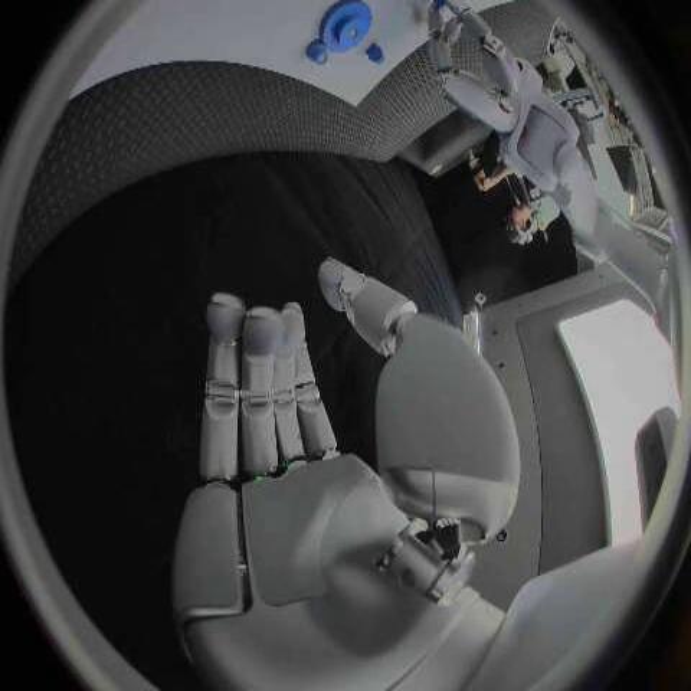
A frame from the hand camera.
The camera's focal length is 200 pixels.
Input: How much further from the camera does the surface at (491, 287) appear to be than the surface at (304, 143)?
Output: 2.62 metres.
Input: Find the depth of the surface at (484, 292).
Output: 3.06 metres.
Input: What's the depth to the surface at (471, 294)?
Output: 3.22 metres.
